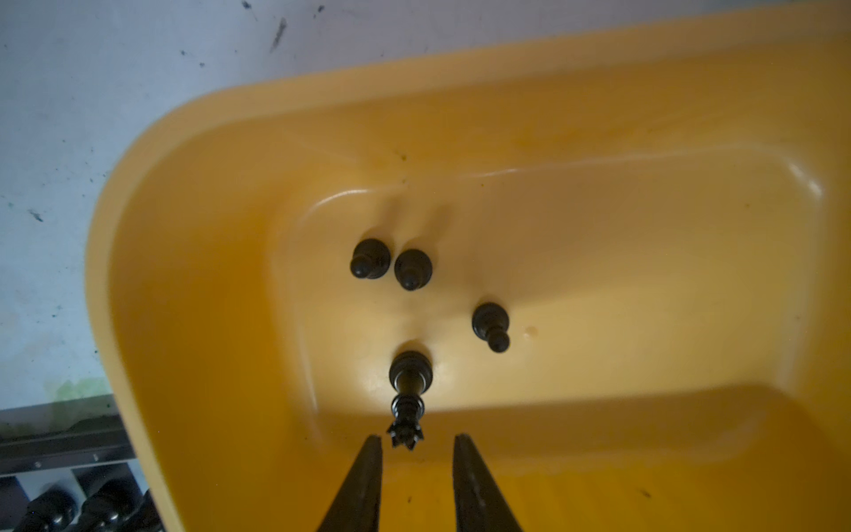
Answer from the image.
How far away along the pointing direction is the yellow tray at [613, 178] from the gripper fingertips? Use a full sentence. Counting only the direction the gripper points, the yellow tray is ahead of the jaw tips by 5.6 cm.
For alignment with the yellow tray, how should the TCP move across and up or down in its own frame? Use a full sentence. In its own frame, the gripper should go toward the yellow tray by 7.7 cm to the right and 6.9 cm up.
